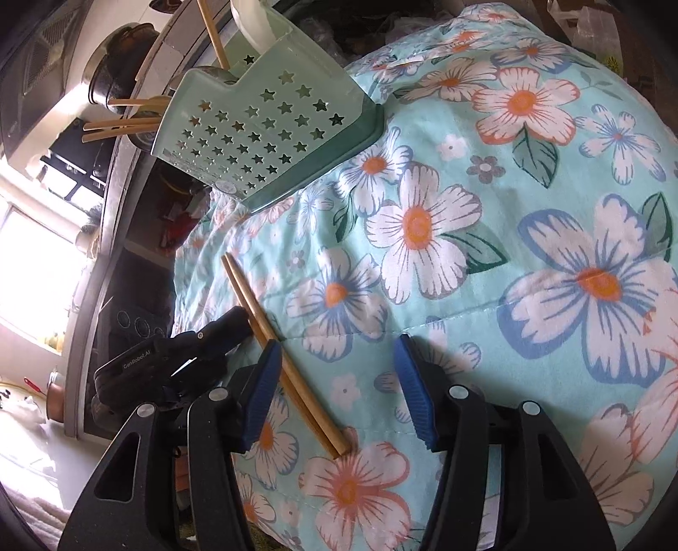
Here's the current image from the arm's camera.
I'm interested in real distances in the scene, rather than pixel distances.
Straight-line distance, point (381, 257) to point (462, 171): 6.0 cm.
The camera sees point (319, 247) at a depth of 16.9 cm.
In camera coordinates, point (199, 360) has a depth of 19.6 cm.
